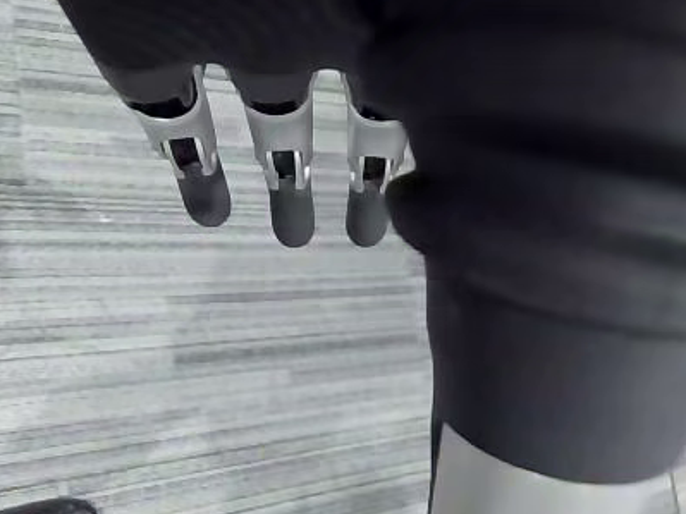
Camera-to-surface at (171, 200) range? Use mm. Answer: 675
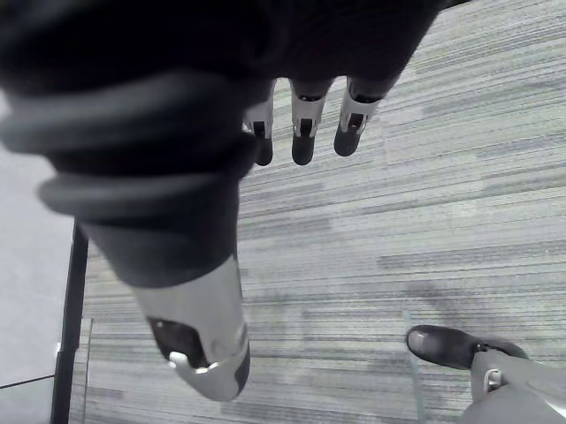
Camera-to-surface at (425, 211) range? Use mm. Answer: 583
